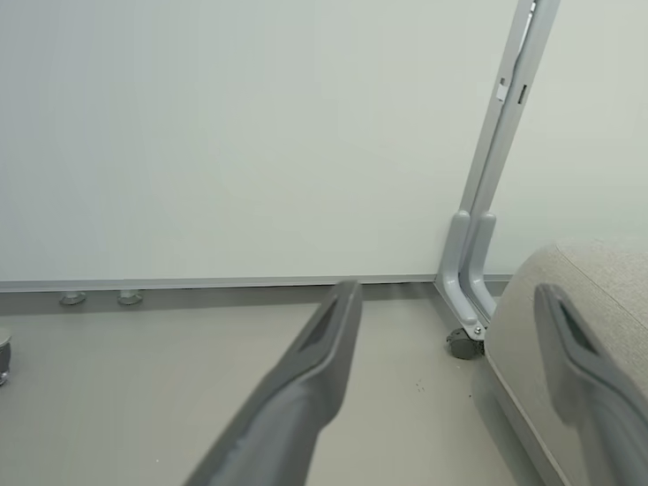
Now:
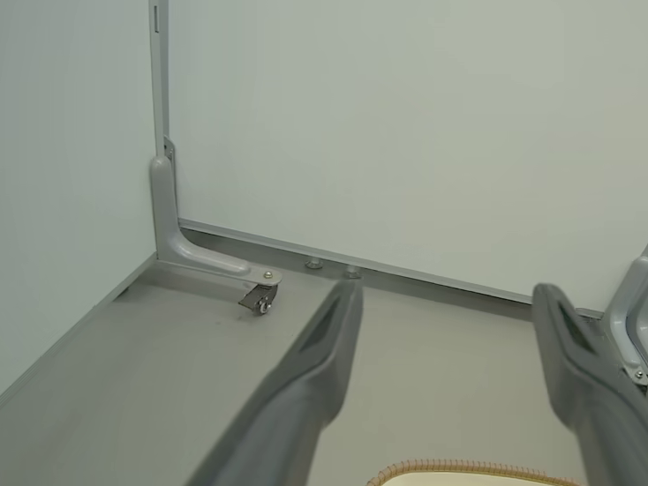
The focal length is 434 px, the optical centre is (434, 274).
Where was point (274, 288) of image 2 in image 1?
[4, 350]
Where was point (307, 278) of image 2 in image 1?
[66, 319]
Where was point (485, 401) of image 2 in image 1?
hidden
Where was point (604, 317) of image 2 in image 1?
[437, 278]
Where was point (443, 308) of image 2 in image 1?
[260, 311]
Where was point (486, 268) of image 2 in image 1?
[297, 256]
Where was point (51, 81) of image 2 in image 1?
out of view
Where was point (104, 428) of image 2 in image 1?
out of view
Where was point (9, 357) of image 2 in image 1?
out of view
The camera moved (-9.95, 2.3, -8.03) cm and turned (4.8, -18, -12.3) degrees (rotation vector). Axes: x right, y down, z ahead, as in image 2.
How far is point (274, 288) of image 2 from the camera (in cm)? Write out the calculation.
In image 1: (4, 350)
Lens distortion: too large to triangulate
Estimated depth ≈ 80.0 cm
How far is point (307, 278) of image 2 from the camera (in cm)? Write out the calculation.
In image 1: (66, 319)
Lens distortion: too large to triangulate
Estimated depth ≈ 94.6 cm
